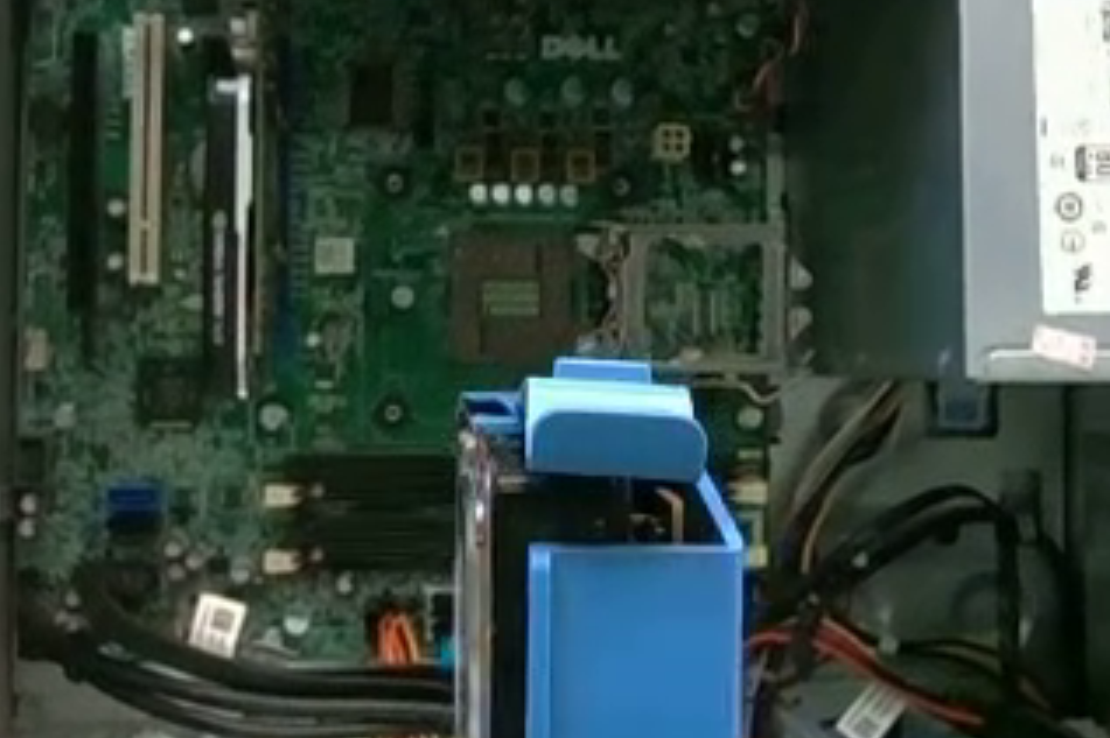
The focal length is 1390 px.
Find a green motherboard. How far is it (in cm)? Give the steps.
Position in the image: (337, 190)
Endpoints: (23, 264), (790, 279)
Size in pixels = √((790 - 23)² + (279 - 264)²) = 767 px
Physical size ≈ 24.4 cm
Depth = focal length × physical size / size in pixels = 1390 × 24.4 / 767 = 44.2 cm
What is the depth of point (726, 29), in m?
0.464
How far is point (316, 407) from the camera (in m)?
0.448
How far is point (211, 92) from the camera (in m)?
0.384
